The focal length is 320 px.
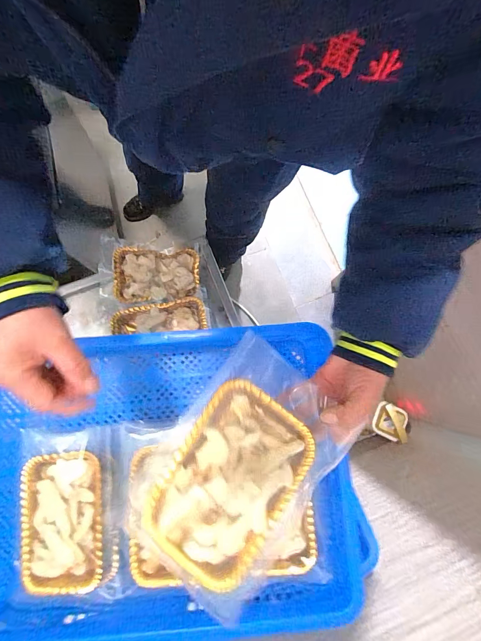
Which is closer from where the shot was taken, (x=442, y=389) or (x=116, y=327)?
(x=116, y=327)

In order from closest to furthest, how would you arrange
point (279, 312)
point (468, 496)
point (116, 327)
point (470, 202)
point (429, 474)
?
point (470, 202), point (116, 327), point (468, 496), point (429, 474), point (279, 312)

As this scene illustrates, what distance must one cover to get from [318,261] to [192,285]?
70.6 centimetres

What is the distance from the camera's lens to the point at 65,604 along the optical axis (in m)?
0.485

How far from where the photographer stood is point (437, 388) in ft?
3.064

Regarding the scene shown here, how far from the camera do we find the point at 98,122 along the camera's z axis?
1154mm

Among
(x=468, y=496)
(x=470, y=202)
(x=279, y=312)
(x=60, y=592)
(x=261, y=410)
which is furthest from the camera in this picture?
(x=279, y=312)

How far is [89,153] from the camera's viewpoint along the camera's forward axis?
114.8cm

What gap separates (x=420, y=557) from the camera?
0.555 meters

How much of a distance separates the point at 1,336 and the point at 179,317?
392 mm

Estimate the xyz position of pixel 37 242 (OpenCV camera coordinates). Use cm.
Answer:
(-18.0, -6.9, 28.1)

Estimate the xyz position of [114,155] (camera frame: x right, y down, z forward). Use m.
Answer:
(-0.479, -0.634, 1.205)

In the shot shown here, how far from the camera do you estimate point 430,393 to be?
3.142 ft

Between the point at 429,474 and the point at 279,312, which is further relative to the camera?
the point at 279,312

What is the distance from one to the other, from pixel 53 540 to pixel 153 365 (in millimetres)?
285

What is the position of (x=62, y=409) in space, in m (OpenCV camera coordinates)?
(-0.153, 0.076, 0.279)

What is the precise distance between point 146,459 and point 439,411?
816 millimetres

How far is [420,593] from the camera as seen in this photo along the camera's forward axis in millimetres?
498

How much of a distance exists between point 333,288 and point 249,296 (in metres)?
0.327

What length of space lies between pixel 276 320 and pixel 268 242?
30.2 cm

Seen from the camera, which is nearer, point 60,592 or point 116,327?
point 60,592

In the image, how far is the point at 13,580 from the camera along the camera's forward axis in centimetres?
48.5

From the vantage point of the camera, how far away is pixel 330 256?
1.269 metres
